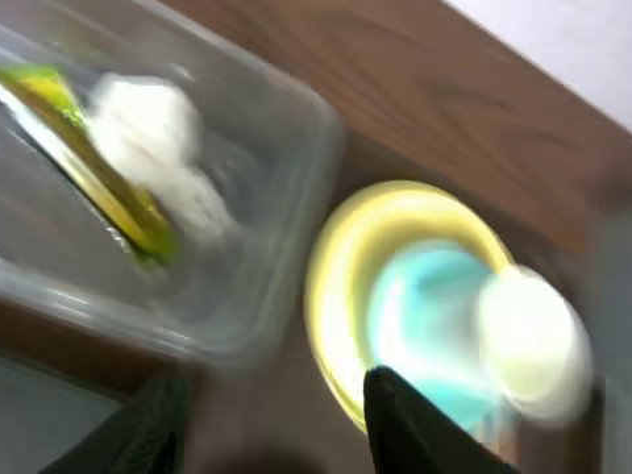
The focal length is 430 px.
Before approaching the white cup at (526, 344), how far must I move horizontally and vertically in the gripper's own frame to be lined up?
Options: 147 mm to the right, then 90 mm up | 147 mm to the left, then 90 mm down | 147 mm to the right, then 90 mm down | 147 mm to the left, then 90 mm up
147 mm to the right, then 90 mm down
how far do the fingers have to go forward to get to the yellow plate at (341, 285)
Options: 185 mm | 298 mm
185 mm
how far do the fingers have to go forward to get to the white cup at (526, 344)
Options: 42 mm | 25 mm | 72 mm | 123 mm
123 mm
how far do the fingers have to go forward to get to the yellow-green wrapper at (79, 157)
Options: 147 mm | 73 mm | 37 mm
147 mm
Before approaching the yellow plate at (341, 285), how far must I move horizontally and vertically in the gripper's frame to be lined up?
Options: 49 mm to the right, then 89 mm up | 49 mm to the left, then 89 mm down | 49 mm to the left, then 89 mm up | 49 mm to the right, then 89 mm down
49 mm to the right, then 89 mm down
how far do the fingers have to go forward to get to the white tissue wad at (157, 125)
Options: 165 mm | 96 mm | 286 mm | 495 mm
165 mm
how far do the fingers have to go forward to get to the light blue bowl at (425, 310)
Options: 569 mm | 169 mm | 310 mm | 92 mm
169 mm
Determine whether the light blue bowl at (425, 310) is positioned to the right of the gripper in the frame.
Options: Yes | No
Yes
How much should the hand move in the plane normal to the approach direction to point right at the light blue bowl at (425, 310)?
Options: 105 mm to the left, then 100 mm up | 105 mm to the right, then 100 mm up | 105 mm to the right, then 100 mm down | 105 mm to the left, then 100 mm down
105 mm to the right, then 100 mm down
